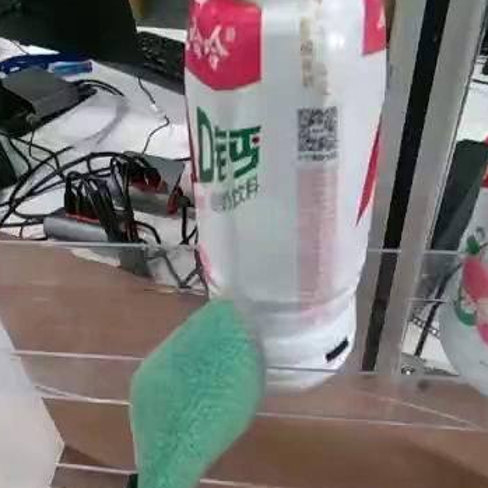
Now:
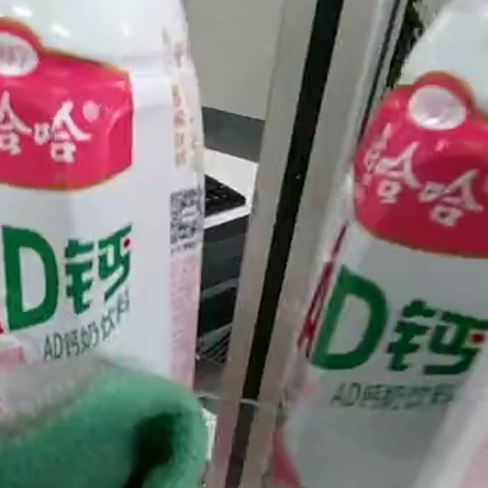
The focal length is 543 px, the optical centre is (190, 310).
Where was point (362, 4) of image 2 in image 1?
out of view
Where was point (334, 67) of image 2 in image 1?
out of view
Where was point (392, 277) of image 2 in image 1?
out of view
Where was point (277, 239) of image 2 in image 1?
[413, 108]
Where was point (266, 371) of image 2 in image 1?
[404, 232]
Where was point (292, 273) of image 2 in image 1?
[429, 137]
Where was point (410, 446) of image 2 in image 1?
out of view
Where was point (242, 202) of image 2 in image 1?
hidden
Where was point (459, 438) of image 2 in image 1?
out of view
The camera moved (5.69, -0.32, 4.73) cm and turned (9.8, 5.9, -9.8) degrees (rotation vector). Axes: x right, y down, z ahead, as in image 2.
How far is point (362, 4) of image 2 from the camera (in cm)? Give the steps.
Same point in image 1: out of view, so can't triangulate
Depth ≈ 19.4 cm
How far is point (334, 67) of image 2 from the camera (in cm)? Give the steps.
Same point in image 1: out of view, so can't triangulate
Depth ≈ 20.8 cm
